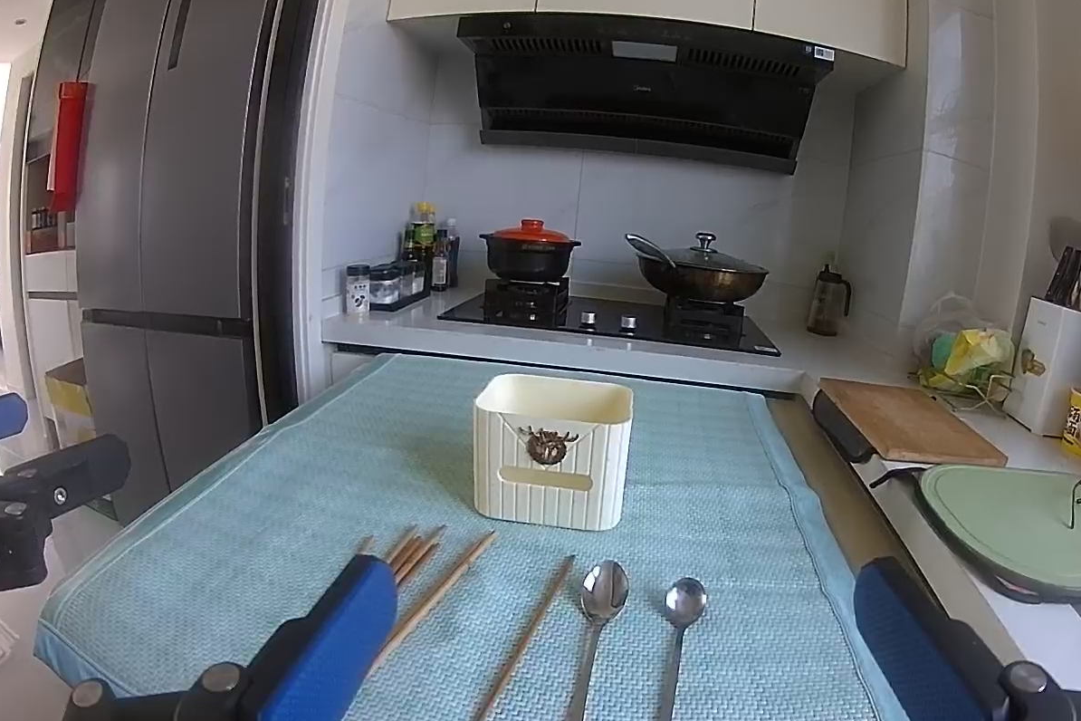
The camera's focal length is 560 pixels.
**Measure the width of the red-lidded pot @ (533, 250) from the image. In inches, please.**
8.1

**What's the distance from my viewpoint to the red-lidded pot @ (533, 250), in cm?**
126.9

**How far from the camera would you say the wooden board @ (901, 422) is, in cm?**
76.6

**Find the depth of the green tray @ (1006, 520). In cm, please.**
49.6

